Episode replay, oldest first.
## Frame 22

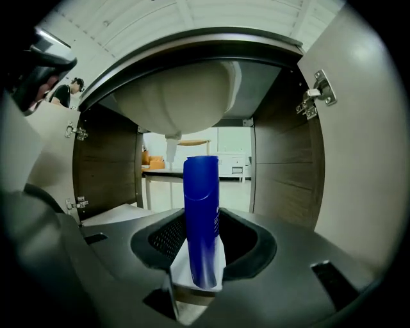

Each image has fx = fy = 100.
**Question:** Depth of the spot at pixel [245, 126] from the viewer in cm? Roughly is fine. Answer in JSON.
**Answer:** {"value_cm": 52}

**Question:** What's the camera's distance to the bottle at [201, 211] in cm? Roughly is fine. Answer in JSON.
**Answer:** {"value_cm": 9}

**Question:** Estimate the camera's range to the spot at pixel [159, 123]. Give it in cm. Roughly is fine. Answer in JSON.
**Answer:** {"value_cm": 30}

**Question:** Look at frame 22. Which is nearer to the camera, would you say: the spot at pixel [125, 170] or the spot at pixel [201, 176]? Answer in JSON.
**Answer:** {"value": "spot at pixel [201, 176]"}

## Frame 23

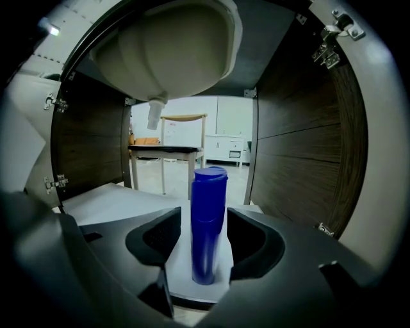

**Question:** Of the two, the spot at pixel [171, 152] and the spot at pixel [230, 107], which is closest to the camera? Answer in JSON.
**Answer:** {"value": "spot at pixel [171, 152]"}

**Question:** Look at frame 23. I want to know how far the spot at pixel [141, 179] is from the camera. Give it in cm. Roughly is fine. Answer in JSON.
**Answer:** {"value_cm": 118}

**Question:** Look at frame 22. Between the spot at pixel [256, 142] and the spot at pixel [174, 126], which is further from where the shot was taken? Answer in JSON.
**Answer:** {"value": "spot at pixel [256, 142]"}

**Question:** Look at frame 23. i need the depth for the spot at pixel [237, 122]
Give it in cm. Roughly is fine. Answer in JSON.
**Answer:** {"value_cm": 270}

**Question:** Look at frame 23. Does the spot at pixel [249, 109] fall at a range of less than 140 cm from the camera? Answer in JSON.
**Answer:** {"value": false}

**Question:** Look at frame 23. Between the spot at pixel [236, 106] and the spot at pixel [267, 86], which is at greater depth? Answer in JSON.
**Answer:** {"value": "spot at pixel [236, 106]"}

